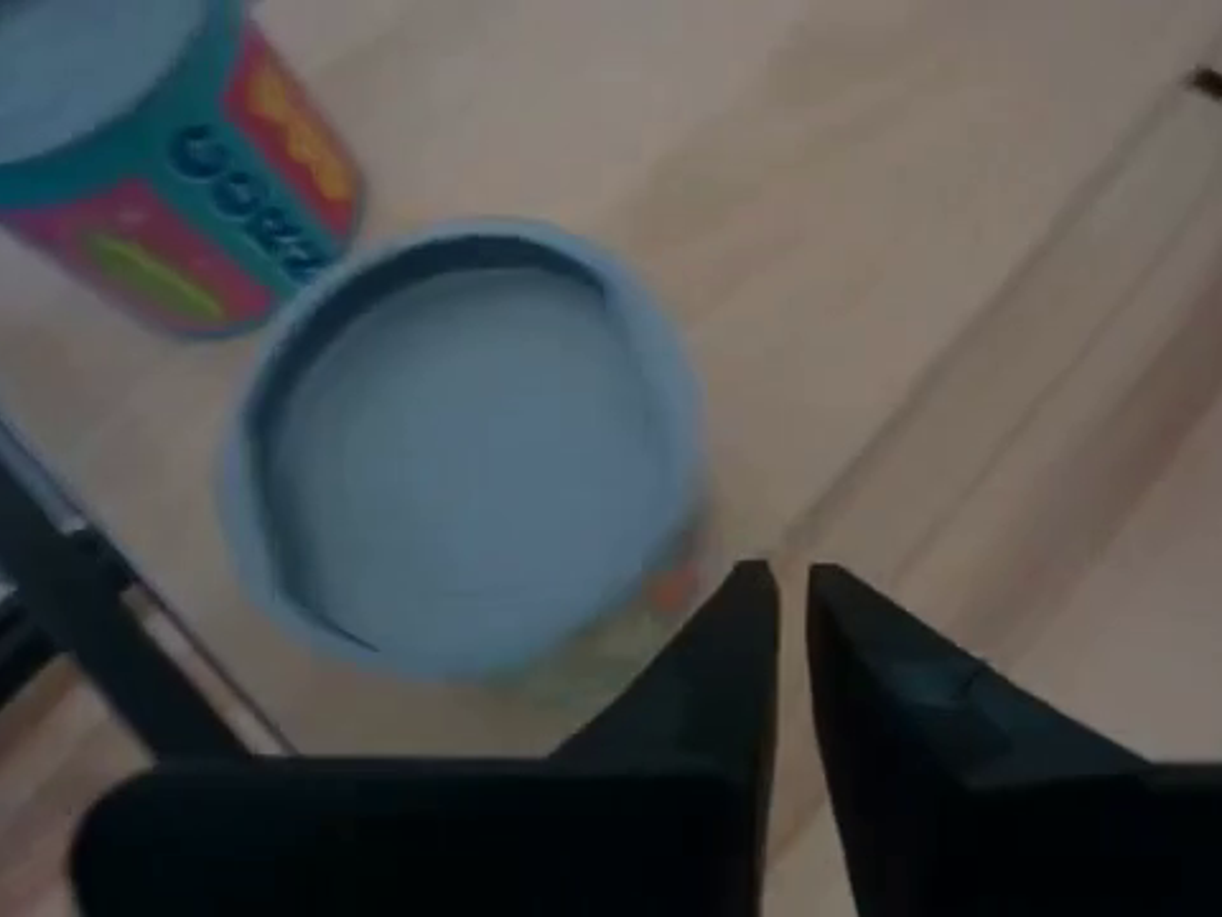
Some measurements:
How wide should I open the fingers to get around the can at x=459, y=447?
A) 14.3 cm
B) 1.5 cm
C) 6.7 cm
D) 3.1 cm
C) 6.7 cm
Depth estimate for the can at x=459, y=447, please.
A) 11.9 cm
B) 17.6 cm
A) 11.9 cm
